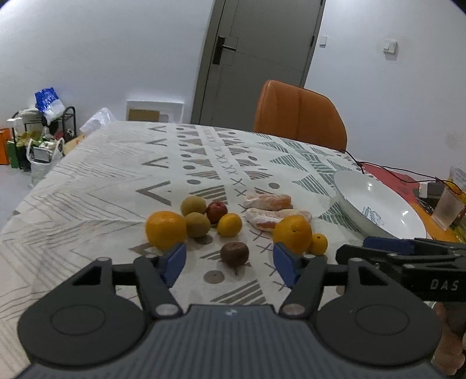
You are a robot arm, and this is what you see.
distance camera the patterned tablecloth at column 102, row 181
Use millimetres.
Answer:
245 mm.
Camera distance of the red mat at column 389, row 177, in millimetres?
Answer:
It's roughly 591 mm from the lens.
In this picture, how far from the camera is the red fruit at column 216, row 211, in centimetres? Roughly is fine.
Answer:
Estimated at 23 cm.
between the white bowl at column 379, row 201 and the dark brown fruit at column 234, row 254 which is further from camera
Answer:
That would be the white bowl.
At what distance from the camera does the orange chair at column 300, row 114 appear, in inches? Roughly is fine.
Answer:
33 in or so.
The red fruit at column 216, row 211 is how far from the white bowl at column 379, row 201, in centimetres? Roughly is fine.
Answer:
Estimated: 33 cm.
